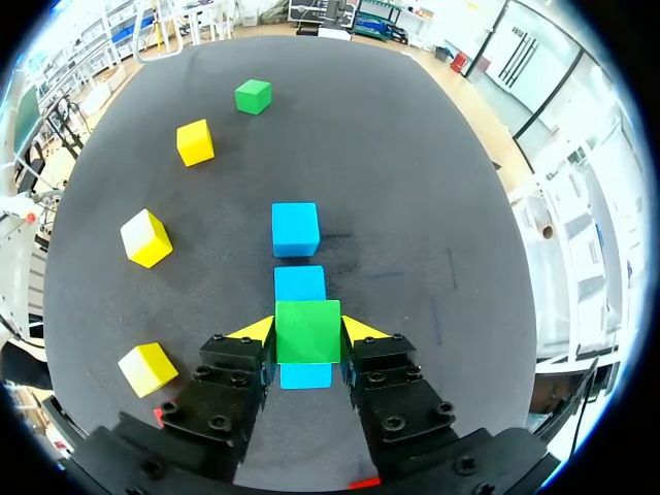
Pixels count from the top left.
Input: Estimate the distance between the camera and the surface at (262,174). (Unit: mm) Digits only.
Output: 182
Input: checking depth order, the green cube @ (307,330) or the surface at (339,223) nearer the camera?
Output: green cube @ (307,330)
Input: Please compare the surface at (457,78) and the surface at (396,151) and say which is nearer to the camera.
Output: surface at (396,151)
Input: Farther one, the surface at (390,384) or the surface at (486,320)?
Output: surface at (486,320)
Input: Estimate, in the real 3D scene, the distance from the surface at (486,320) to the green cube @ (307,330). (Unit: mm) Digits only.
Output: 188
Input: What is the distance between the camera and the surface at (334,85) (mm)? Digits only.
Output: 248
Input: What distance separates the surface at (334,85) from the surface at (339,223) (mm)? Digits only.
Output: 217
